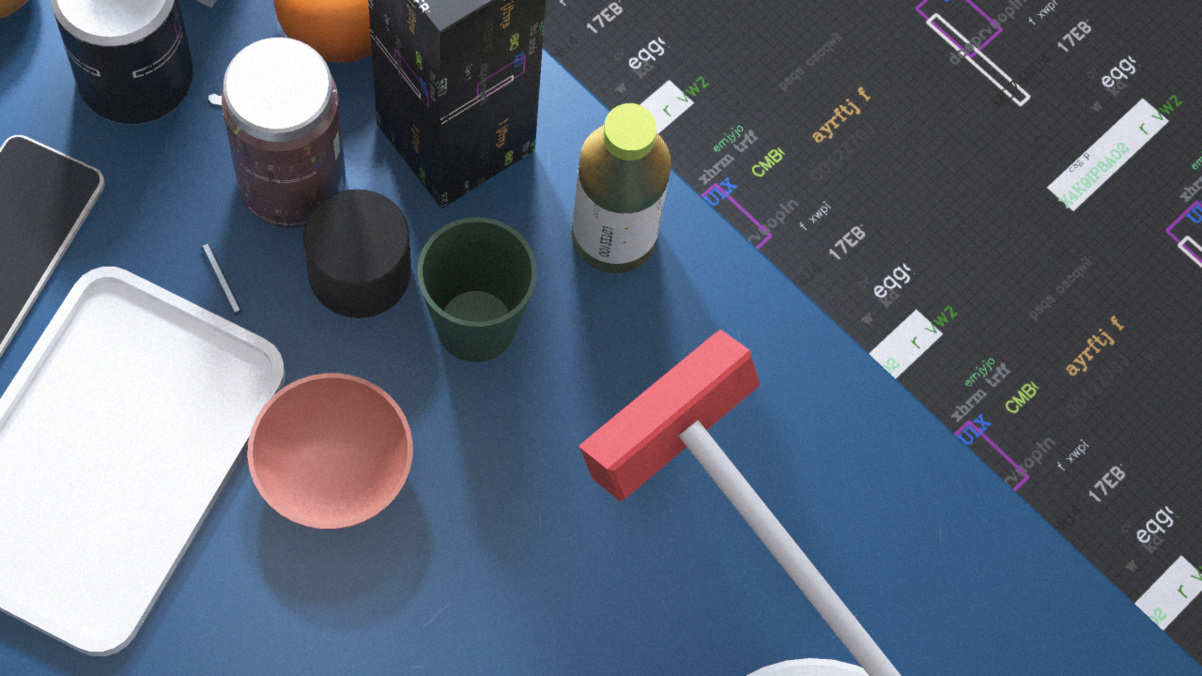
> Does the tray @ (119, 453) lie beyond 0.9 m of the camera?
yes
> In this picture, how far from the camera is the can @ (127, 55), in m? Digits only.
1.39
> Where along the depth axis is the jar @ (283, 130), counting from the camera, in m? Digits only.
1.33
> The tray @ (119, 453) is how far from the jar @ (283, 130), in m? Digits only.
0.22
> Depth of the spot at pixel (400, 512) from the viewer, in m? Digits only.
1.39
